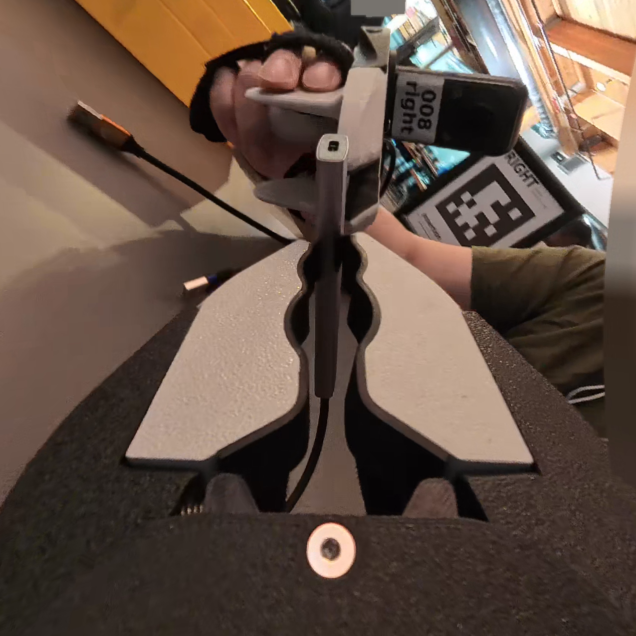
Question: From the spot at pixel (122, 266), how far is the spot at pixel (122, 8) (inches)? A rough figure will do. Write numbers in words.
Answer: nine inches

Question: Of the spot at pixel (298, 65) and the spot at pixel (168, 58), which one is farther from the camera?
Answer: the spot at pixel (168, 58)

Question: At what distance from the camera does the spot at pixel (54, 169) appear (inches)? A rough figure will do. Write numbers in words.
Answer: eight inches

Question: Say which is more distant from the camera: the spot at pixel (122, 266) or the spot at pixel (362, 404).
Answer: the spot at pixel (122, 266)

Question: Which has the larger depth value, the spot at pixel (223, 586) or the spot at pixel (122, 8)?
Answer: the spot at pixel (122, 8)

